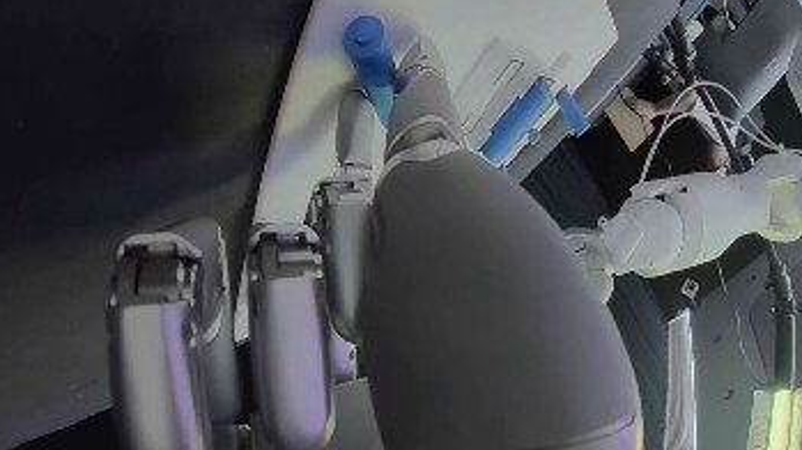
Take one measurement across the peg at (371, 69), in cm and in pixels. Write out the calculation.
True size ≈ 1.5 cm
Endpoints: (354, 74), (394, 64)
Apparent size = sqrt((394 - 354)^2 + (74 - 64)^2) = 41 px
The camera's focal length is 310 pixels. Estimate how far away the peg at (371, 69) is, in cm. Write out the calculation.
Depth = focal length * true size / apparent size = 310 * 1.5 / 41 = 11.3 cm
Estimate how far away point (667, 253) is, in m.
0.329
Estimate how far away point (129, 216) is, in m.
0.094
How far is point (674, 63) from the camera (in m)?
0.631
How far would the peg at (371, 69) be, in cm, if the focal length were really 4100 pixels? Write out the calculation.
Depth = focal length * true size / apparent size = 4100 * 1.5 / 41 = 150.0 cm
